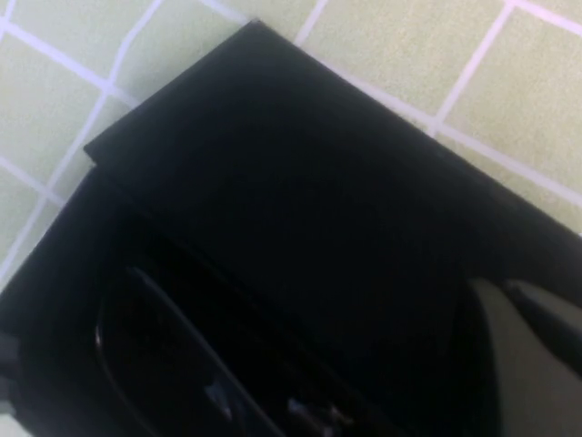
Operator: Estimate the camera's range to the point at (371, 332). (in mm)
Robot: Somewhere near 133 mm.
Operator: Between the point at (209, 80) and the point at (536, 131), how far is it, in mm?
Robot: The distance is about 89 mm.
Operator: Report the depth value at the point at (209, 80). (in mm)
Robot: 154 mm, roughly.
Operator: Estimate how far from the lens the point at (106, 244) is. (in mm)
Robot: It's roughly 150 mm from the lens.
